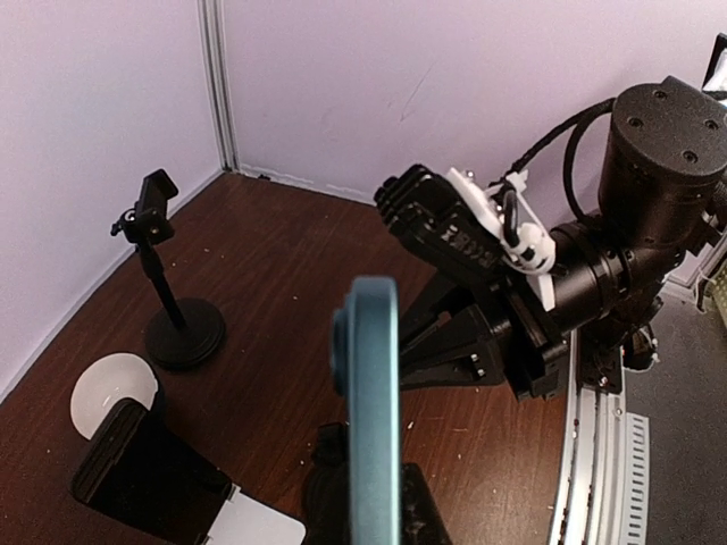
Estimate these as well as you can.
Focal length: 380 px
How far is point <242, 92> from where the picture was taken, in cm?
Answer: Maybe 68.0 centimeters.
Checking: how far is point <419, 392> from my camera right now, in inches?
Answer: Somewhere near 17.0 inches.
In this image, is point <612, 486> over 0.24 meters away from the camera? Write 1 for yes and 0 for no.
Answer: 1
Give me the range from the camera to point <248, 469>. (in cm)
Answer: Depth: 35.4 centimeters.
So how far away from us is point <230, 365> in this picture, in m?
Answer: Close to 0.440 meters.
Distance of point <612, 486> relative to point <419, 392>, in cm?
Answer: About 26.5 centimeters.
